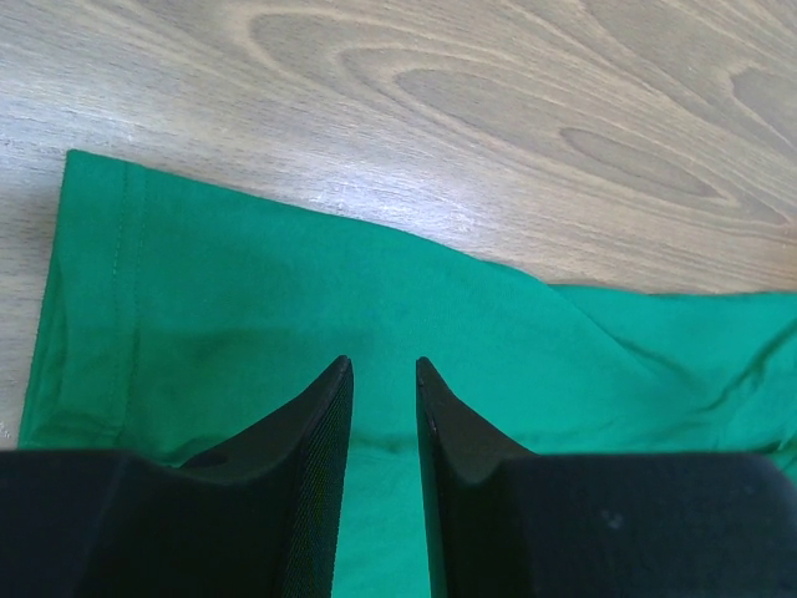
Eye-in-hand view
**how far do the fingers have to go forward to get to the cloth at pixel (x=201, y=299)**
25 millimeters

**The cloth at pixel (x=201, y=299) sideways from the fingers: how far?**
61 millimeters left

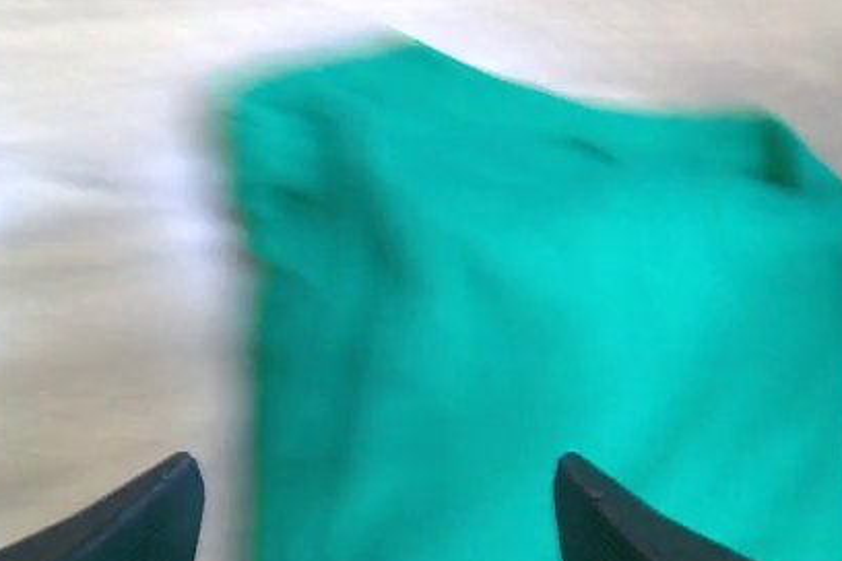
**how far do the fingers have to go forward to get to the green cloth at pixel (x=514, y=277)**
93 millimeters

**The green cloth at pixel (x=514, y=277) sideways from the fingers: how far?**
38 millimeters right

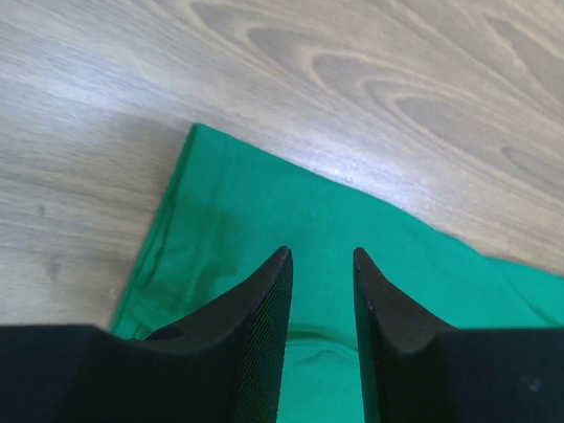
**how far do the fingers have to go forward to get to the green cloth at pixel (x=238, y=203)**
51 millimeters

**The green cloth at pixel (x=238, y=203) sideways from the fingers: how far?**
44 millimeters left

